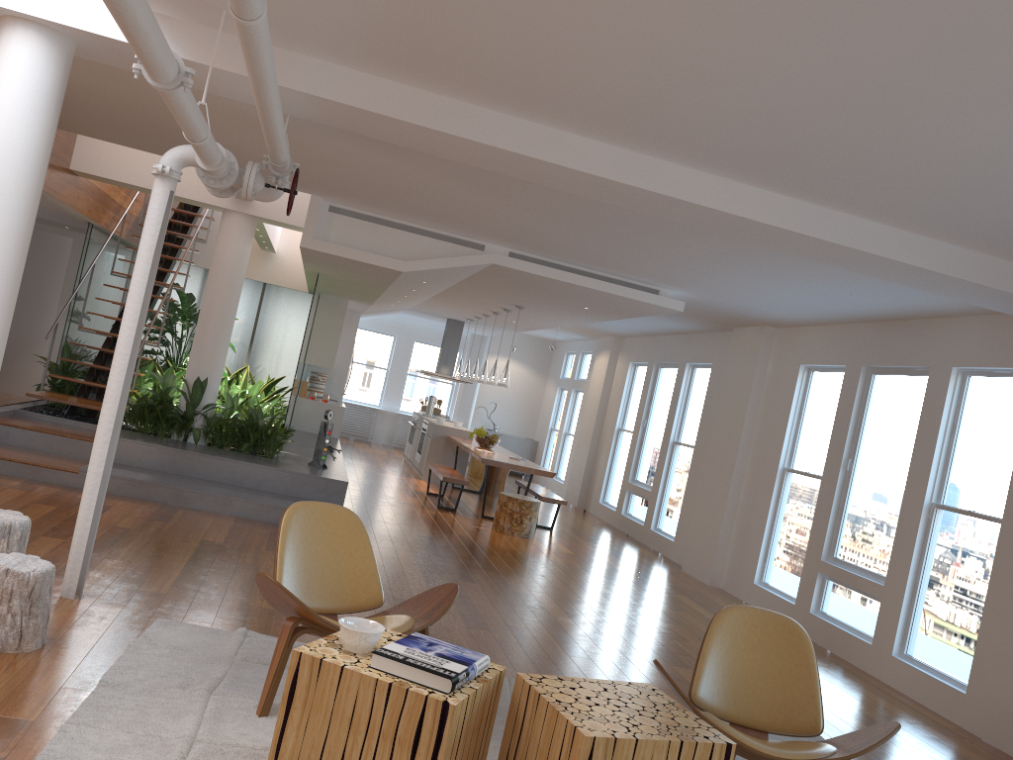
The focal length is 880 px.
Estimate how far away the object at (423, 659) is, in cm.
279.0
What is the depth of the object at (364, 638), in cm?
282.3
